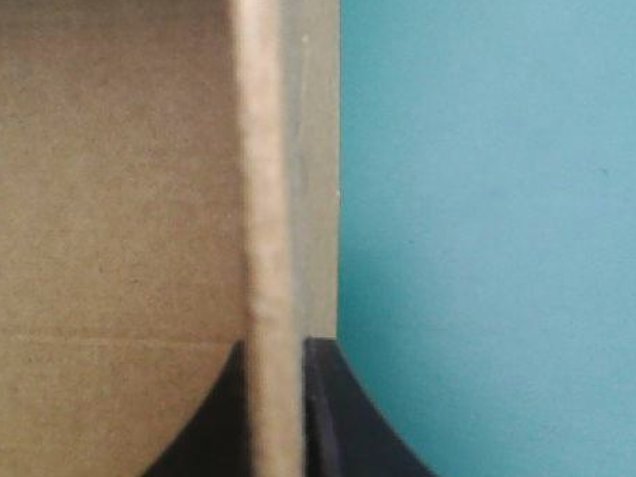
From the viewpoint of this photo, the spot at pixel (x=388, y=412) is 13 inches away.
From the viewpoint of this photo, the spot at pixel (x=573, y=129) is 13 inches away.
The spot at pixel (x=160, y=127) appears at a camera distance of 6 inches.
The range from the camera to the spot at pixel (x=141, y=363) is 6 inches.
